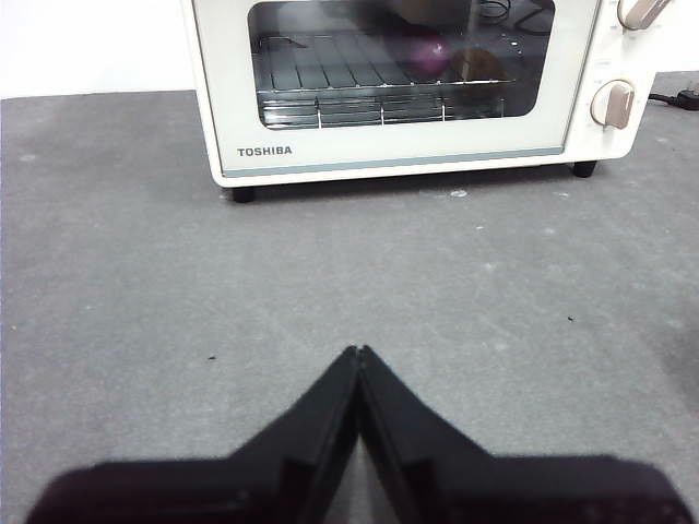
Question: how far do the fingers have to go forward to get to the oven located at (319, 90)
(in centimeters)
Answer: Approximately 28.9 cm.

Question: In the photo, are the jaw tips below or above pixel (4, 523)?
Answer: Above.

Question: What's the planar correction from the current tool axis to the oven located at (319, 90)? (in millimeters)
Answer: 30 mm left and 62 mm up.

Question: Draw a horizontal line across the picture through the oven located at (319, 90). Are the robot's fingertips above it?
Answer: No.

